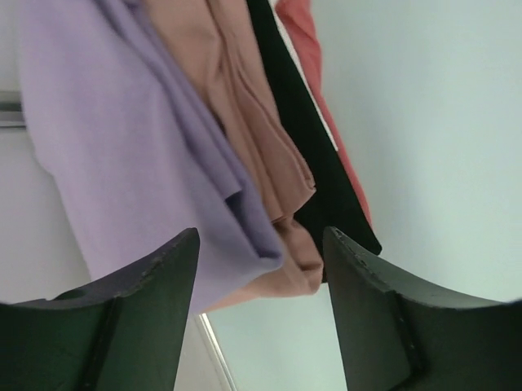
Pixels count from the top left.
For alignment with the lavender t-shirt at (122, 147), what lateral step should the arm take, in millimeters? For the fingers to line up with the lavender t-shirt at (122, 147), the hand should shift 84mm left.
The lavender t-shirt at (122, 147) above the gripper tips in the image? Yes.
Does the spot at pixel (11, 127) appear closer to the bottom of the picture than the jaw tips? No.
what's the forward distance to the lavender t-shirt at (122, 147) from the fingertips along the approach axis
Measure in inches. The forward offset of the lavender t-shirt at (122, 147) from the gripper's fingertips along the approach axis is 2.6in.
